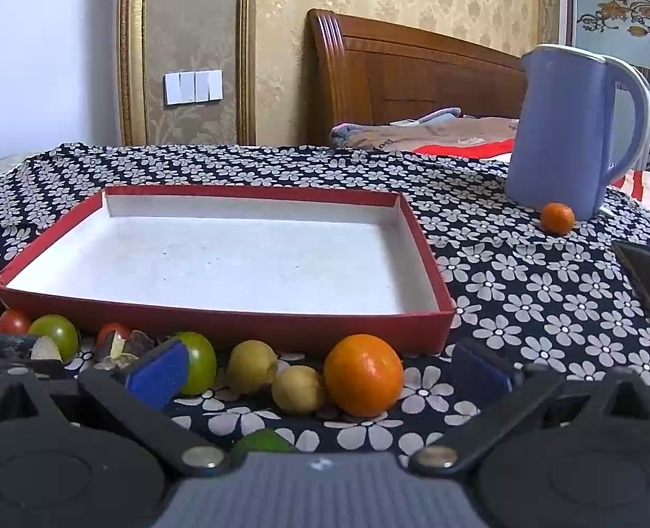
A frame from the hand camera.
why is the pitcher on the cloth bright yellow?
It isn't yellow, the pitcher is a blue-purple color.
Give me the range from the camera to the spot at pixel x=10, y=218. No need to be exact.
0.40 m
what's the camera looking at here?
A gripper faces an empty shallow box with small fruits along its near side on a flower-print cloth, with a pitcher and a bed headboard behind.
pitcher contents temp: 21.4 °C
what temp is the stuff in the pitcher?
The pitcher contents are at 21.4 °C.
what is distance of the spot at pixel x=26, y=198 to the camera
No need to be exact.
0.46 m
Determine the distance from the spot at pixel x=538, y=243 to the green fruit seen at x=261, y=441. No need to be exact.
0.36 m
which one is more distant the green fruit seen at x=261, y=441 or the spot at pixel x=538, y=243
The spot at pixel x=538, y=243
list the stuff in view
shallow box, pitcher, assorted fruits, floral cloth, headboard, wall switches, gripper
